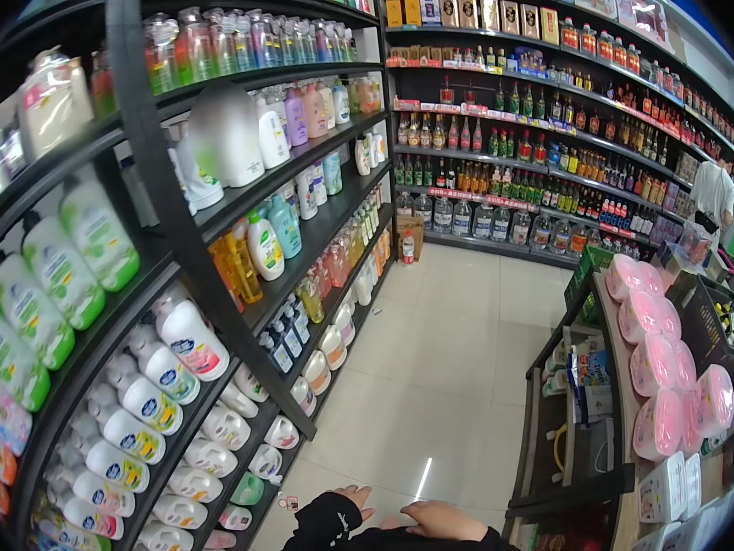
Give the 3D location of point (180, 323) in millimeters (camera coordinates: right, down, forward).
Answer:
(-393, 99, 497)

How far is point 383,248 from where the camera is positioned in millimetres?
1883

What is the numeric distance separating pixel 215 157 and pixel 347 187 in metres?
0.887

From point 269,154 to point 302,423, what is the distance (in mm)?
1069

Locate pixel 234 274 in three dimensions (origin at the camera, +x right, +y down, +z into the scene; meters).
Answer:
(-0.391, -0.004, 0.773)

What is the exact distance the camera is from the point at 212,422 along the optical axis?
0.647 meters

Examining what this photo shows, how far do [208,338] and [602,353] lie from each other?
4.415 feet

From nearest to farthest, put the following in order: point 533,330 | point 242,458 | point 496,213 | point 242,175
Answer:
point 242,175
point 242,458
point 533,330
point 496,213

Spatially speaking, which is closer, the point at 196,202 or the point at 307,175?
the point at 196,202

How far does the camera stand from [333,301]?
1.277m

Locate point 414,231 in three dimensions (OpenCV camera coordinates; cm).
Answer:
(33.8, -31.5, 196.7)

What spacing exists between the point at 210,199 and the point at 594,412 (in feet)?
4.412

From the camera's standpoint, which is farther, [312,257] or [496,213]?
[496,213]

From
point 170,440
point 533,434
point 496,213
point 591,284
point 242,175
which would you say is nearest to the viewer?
point 170,440

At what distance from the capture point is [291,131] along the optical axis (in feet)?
2.866

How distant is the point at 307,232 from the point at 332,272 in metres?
0.221

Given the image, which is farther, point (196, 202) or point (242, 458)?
point (242, 458)

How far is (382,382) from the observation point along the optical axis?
1.453 meters

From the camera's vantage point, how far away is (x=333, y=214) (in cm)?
125.1

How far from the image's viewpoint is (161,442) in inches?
17.45

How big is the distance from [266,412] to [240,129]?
89.6 cm

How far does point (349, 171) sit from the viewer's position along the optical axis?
155.2 cm

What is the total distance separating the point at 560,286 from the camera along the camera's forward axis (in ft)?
6.060
